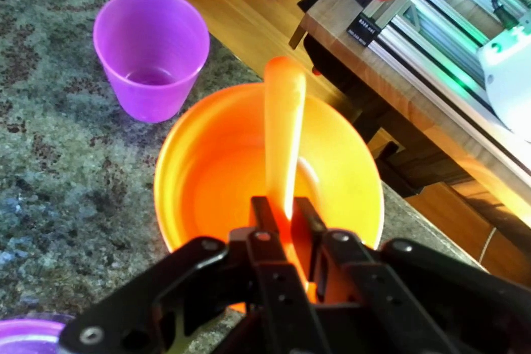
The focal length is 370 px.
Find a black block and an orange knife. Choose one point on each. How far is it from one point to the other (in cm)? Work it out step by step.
Black block: pixel (363, 29), depth ≈ 50.2 cm
Orange knife: pixel (284, 121), depth ≈ 16.5 cm
Offset in the image plane ≈ 25.0 cm
Depth offset = 50.2 - 16.5 = 33.7 cm
Total distance = √(offset in the image plane² + depth offset²) = √(25.0² + 33.7²) = 42.0 cm
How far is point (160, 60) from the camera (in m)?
0.321
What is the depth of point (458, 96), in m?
0.492
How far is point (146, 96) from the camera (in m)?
0.252
